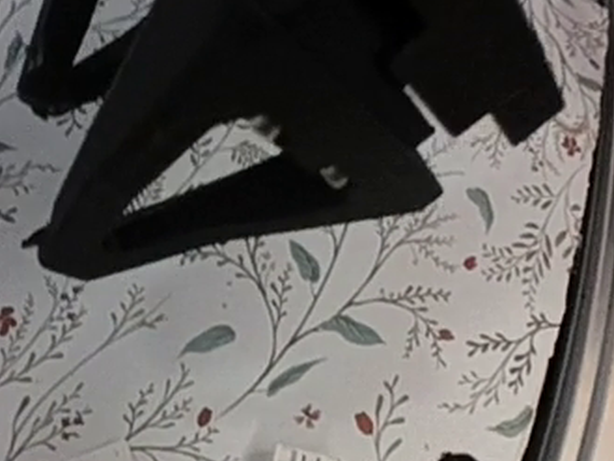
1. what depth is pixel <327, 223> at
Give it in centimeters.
12 cm
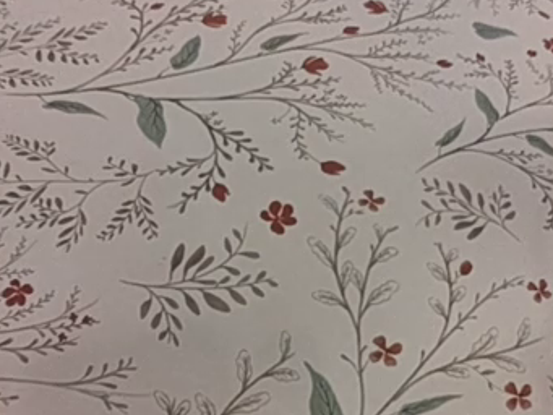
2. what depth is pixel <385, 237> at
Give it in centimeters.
25 cm
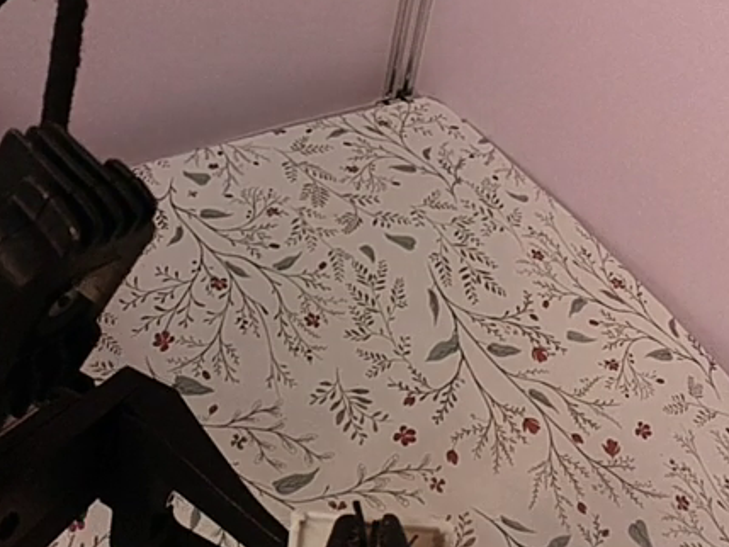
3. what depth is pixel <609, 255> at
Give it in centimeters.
60 cm
